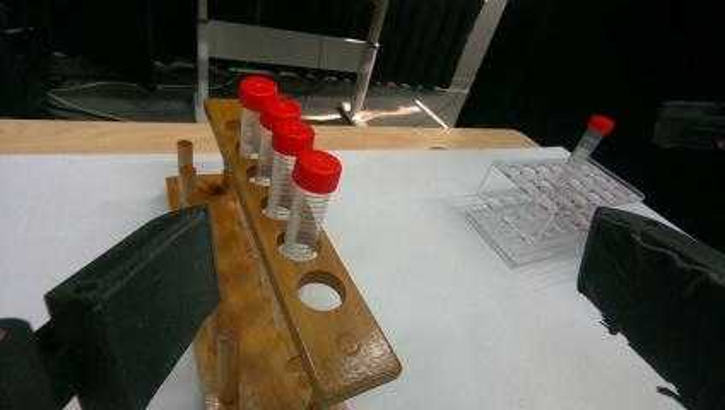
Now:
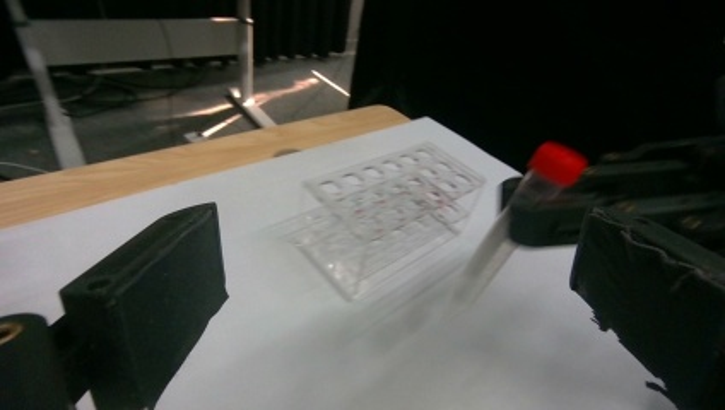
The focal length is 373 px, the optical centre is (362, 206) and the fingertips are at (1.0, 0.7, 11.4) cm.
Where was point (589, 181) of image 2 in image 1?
out of view
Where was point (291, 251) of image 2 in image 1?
[462, 220]
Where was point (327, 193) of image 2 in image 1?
[515, 173]
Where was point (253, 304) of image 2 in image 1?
[432, 249]
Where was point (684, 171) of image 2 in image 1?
out of view
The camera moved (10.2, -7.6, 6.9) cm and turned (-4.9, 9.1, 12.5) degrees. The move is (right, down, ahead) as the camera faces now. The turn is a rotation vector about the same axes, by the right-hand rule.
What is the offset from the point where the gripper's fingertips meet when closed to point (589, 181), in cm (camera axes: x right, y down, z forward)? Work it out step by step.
In image 1: out of view, so can't triangulate
Depth ≈ 19.4 cm
Right of the camera = (x − centre x) × depth / focal length = (589 − 362) × 19.4 / 373 = 11.8 cm
Down from the camera = (y − centre y) × depth / focal length = (181 − 206) × 19.4 / 373 = -1.3 cm
From the fingertips = (right, down, depth) − fingertips = (11.8, -1.3, 19.4) − (1.0, 0.7, 11.4) = (10.8, -2.0, 8.0) cm
Would the fingertips close on that exact spot? no
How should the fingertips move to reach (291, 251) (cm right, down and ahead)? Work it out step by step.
In image 1: (462, 220)
Lens distortion: small
Without the rotation = (462, 220) rotated by (4.9, -9.1, -12.5) degrees = (398, 173)
Parallax in x = 398 − 291 = 107 px
Pixels from centre = 398 − 362 = 36 px
Depth = (focal length × move right − pixels from centre × move ahead) / parallax = (373 × 10.2 − 36 × 6.9) / 107 = (3804.6 − 248.4) / 107 = 3556.2 / 107 = 33.2 cm
Right of the camera = (x − centre x) × depth / focal length = (291 − 362) × 33.2 / 373 = -6.3 cm
Down from the camera = (y − centre y) × depth / focal length = (251 − 206) × 33.2 / 373 = 4.0 cm
From the fingertips = (right, down, depth) − fingertips = (-6.3, 4.0, 33.2) − (1.0, 0.7, 11.4) = (-7.3, 3.3, 21.8) cm
Would the fingertips close on that exact spot? no
